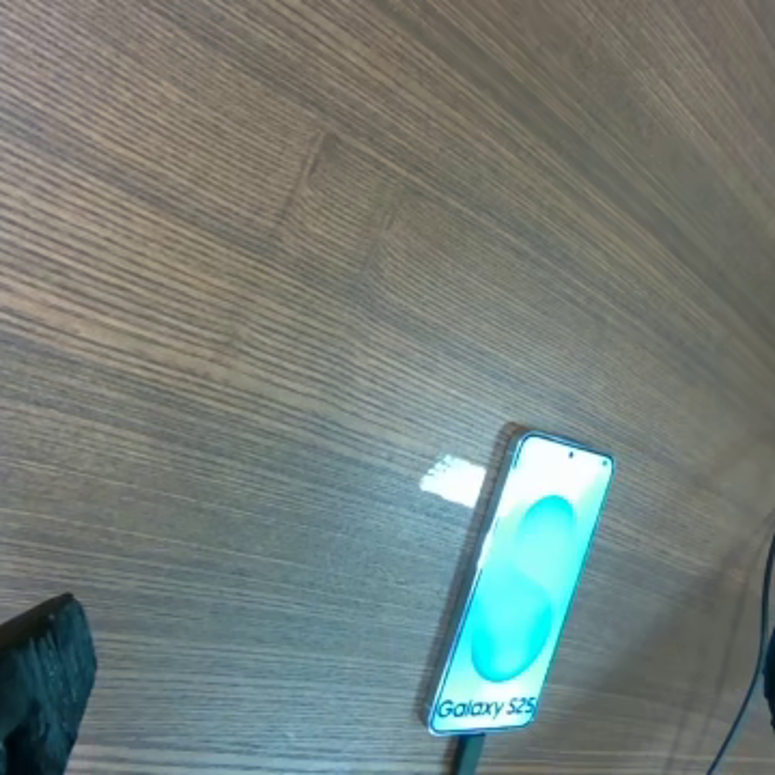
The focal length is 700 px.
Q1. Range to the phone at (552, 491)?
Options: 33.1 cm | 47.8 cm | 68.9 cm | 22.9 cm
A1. 33.1 cm

